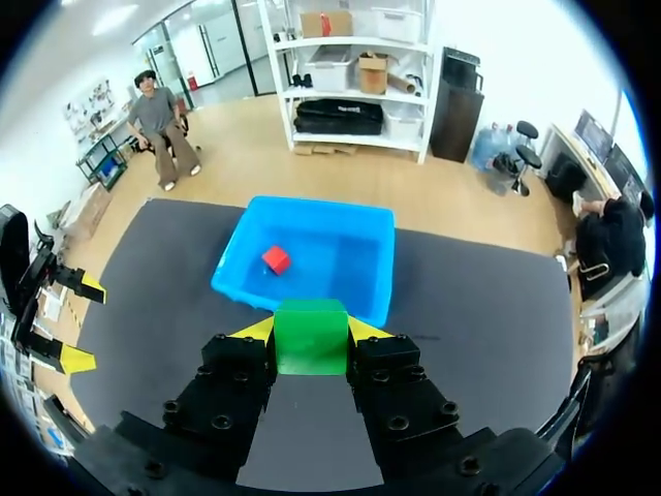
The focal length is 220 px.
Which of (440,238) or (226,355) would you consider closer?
(226,355)

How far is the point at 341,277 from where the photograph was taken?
328 millimetres

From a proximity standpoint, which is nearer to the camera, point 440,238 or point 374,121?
point 440,238

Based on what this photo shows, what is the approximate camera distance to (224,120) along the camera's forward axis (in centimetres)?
248.0

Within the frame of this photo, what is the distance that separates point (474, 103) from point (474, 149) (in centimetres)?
50.0

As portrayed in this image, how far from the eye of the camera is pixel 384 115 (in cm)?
144.8

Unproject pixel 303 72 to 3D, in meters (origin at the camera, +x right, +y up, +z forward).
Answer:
(-0.131, 1.409, 1.438)

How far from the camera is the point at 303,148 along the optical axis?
1749mm

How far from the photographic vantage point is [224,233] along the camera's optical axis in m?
0.410

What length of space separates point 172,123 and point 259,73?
1.865 meters

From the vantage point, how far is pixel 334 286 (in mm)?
321

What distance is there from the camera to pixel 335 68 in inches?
42.19

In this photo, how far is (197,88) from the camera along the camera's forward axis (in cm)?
272.2

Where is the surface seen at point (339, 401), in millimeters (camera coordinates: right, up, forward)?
(27, -210, 228)

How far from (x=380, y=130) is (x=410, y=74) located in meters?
0.554

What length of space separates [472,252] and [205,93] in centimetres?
426.0

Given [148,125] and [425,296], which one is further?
[148,125]

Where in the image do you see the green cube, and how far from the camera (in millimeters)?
(311, 337), 91 millimeters
